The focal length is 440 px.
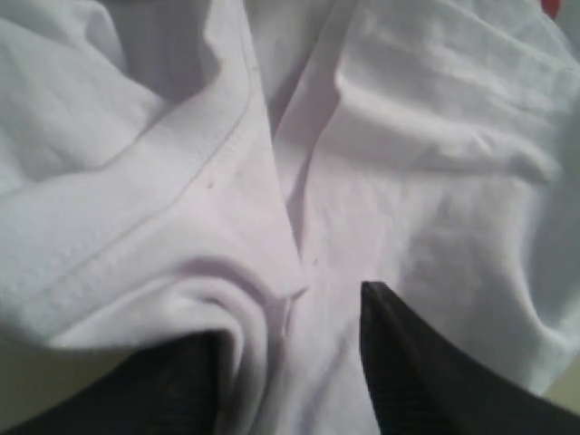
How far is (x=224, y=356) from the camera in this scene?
108 millimetres

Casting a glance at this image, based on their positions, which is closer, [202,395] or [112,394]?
[112,394]

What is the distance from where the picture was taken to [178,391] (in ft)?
0.24

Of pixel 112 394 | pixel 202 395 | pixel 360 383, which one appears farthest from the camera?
pixel 360 383

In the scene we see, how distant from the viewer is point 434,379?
73mm

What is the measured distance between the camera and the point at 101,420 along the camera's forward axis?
62 mm

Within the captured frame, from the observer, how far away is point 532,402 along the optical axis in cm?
6.5

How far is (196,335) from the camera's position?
0.294 feet

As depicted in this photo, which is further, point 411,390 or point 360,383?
point 360,383

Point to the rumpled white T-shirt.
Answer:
[408, 180]

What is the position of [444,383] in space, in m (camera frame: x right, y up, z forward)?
(0.025, -0.029, 0.071)

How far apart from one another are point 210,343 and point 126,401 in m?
0.03

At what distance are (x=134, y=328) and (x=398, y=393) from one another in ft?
0.17

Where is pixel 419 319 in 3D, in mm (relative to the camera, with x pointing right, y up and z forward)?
(28, -26, 95)

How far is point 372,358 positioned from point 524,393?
4.1 cm

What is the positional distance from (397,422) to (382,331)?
0.057 ft

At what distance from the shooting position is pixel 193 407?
3.30 inches

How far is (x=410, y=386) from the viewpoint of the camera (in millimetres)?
78
